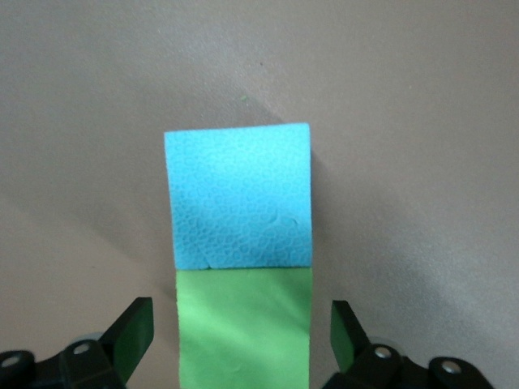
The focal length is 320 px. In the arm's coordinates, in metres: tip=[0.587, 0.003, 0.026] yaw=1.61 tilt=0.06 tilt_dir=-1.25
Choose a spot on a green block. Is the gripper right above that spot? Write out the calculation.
Green block: at (243, 329)
Spot straight below the gripper: (242, 316)
Gap right in the image ≈ 0.003 m
Gap up in the image ≈ 0.007 m (measured parallel to the ground, though from here the point appears below the landing spot)
Image right, in the arm's axes = (cos(yaw), sin(yaw)) = (cos(1.61), sin(1.61)) = (-0.039, 0.999)
Image up, in the arm's axes = (-sin(yaw), cos(yaw)) = (-0.999, -0.039)
Move = gap right × image right + gap up × image up = 0.003 × (-0.039, 0.999) + 0.007 × (-0.999, -0.039) = (-0.007, 0.003) m
Target = tip + move = (0.587, 0.003) + (-0.007, 0.003) = (0.580, 0.006) m
Length of the move = √((-0.007)² + 0.003²) = 0.008 m
Lined up (within 0.02 m)? 0.008 < 0.02, so yes
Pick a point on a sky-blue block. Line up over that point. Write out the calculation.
Sky-blue block: at (238, 197)
Spot straight below the gripper: (242, 316)
Gap right in the image ≈ 0.004 m
Gap up in the image ≈ 0.066 m
Image right, in the arm's axes = (cos(yaw), sin(yaw)) = (cos(1.61), sin(1.61)) = (-0.039, 0.999)
Image up, in the arm's axes = (-sin(yaw), cos(yaw)) = (-0.999, -0.039)
Move = gap right × image right + gap up × image up = 0.004 × (-0.039, 0.999) + 0.066 × (-0.999, -0.039) = (-0.066, 0.001) m
Target = tip + move = (0.587, 0.003) + (-0.066, 0.001) = (0.521, 0.004) m
Length of the move = √((-0.066)² + 0.001²) = 0.066 m
Lined up before moving (within 0.02 m)? 0.066 ≥ 0.02, so no
